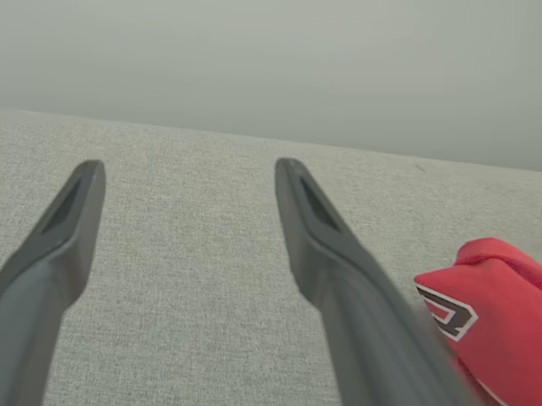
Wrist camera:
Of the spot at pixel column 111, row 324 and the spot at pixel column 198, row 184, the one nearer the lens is the spot at pixel column 111, row 324.
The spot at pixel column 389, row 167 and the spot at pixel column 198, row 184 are twenty-one centimetres apart.
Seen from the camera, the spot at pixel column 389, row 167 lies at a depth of forty-seven centimetres.
